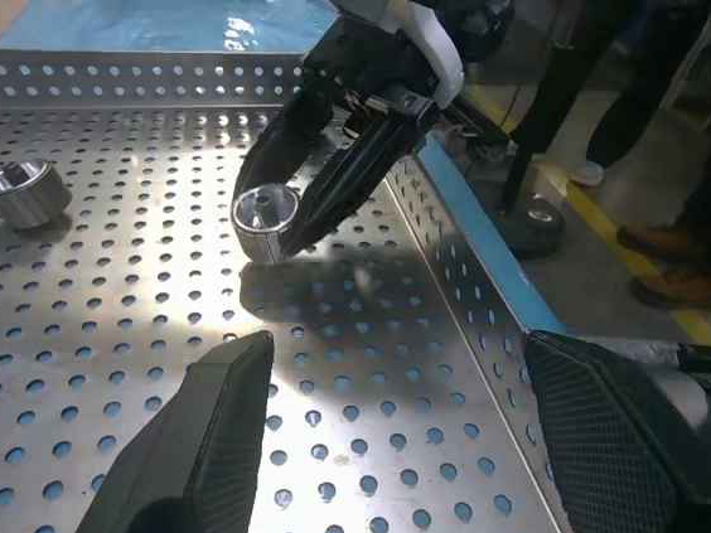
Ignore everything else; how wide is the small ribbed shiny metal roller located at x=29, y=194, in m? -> 0.034 meters
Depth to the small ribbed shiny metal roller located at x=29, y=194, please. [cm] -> 23.9 centimeters
